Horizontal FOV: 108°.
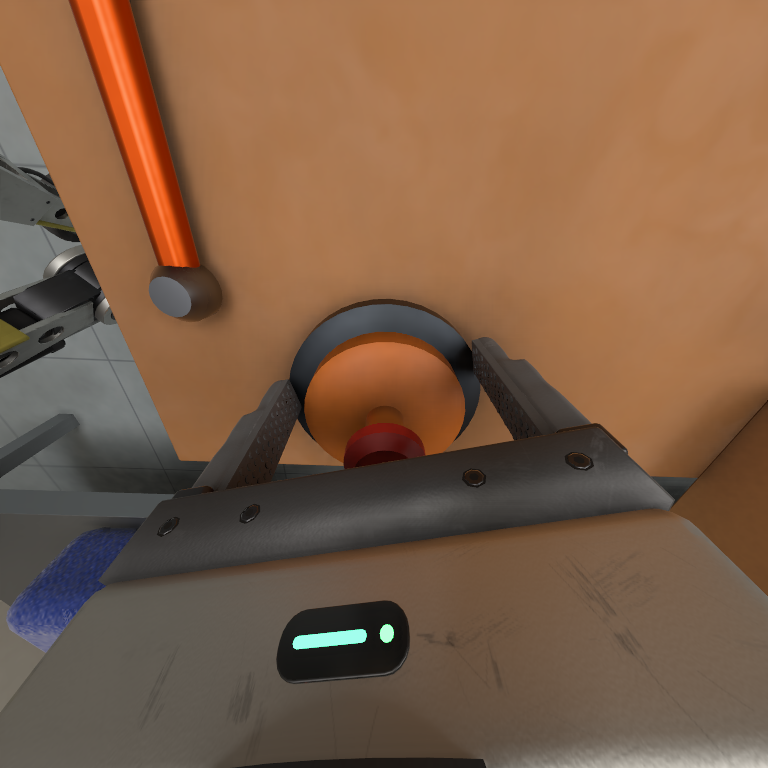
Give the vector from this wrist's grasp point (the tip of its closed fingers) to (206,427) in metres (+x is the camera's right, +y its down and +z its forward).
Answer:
(-0.120, 0.034, 0.036)

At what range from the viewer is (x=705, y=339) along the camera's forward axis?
0.512ft

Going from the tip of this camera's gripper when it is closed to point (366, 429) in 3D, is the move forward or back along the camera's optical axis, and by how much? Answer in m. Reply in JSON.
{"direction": "back", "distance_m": 0.038}

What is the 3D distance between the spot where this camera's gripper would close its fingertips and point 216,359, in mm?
98

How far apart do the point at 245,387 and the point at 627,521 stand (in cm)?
18.0

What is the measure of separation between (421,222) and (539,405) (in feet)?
0.32

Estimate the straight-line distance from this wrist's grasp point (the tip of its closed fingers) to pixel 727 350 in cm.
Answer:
20.1

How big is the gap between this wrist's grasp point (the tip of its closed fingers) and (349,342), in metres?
0.03

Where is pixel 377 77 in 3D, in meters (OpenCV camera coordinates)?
(-0.002, -0.115, 0.103)

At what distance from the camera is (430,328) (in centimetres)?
13.9

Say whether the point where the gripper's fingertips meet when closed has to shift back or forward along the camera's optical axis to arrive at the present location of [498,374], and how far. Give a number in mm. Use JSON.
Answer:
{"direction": "back", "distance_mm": 42}

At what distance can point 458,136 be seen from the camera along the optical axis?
112 mm

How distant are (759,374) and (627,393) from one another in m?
0.07

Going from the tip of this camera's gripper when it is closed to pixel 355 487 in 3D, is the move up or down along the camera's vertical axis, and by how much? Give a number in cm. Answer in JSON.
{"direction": "down", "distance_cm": 2.8}

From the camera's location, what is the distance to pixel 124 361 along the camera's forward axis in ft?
3.51

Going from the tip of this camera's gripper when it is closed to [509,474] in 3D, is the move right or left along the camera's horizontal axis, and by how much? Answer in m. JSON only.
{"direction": "right", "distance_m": 0.027}

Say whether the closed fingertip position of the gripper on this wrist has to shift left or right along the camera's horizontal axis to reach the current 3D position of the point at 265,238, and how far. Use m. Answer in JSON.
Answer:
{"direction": "left", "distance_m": 0.054}

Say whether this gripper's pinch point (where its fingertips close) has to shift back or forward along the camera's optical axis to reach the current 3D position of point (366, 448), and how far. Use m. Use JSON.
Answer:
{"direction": "back", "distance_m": 0.042}

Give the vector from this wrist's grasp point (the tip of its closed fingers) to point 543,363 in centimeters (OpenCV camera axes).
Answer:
(9.6, -0.7, 1.1)

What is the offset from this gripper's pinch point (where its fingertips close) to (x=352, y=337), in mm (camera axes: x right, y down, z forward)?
(-14, -19, -12)
